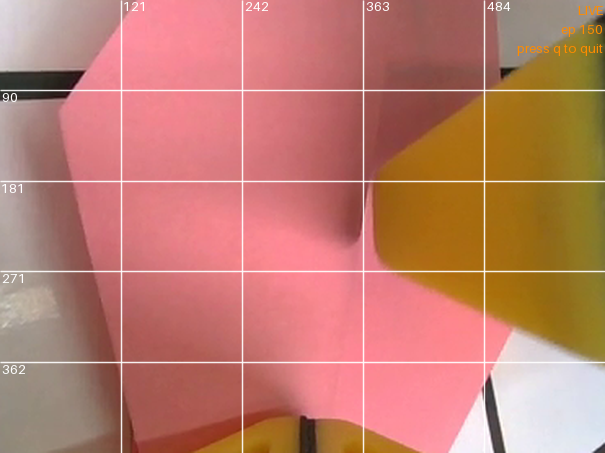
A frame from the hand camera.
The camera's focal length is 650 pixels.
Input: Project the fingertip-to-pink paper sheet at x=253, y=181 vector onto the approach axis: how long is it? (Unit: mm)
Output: The pink paper sheet at x=253, y=181: 21 mm.
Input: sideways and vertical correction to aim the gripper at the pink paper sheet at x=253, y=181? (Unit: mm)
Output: Move the gripper 8 mm to the left and 34 mm up.
